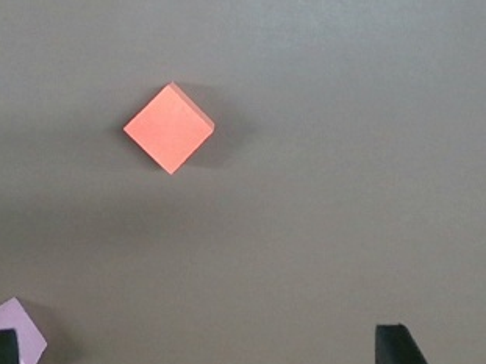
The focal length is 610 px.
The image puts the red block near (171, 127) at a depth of 0.575 m.
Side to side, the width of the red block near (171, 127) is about 0.063 m.
